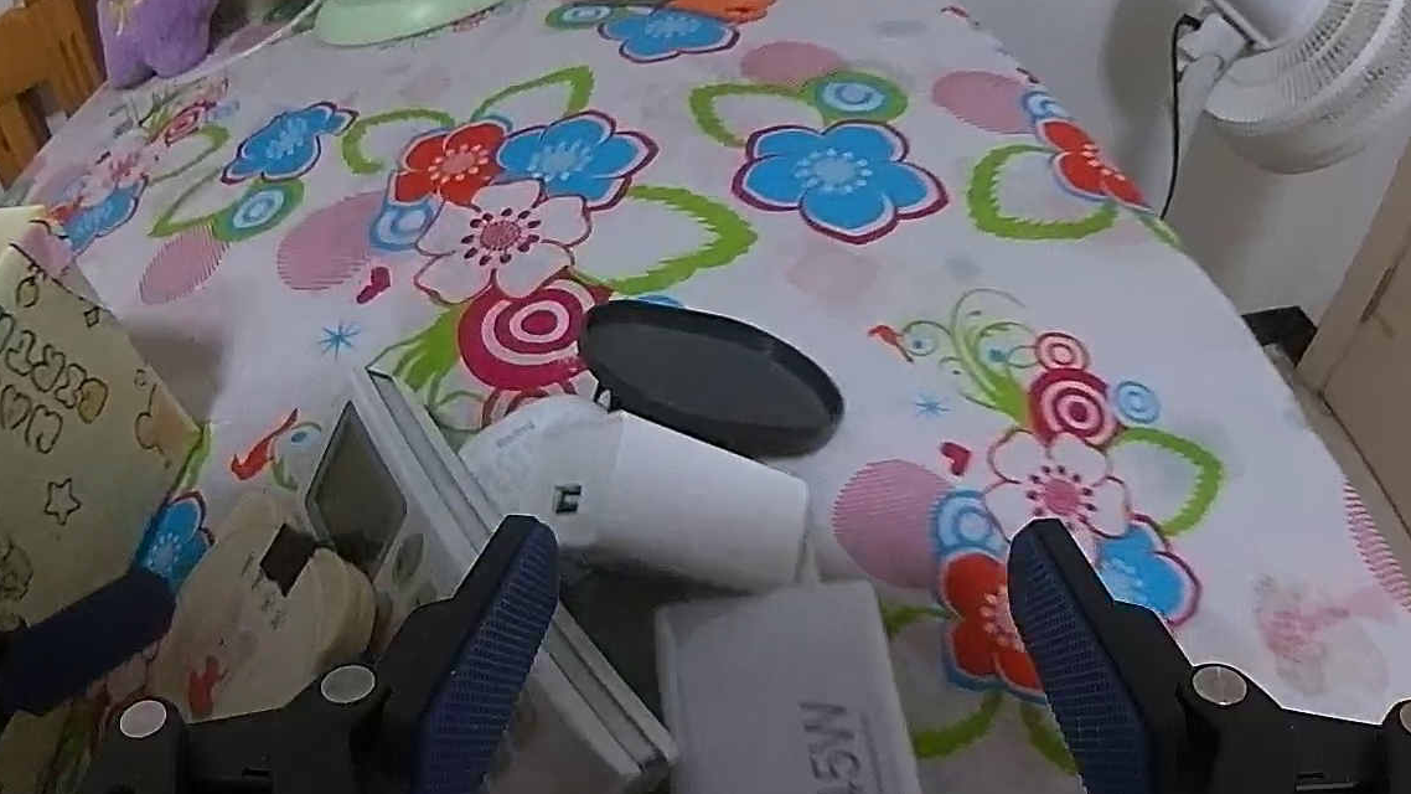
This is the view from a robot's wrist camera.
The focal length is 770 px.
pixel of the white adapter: (688, 500)
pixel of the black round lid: (713, 374)
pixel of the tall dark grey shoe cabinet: not in the image
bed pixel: not visible
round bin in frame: 0
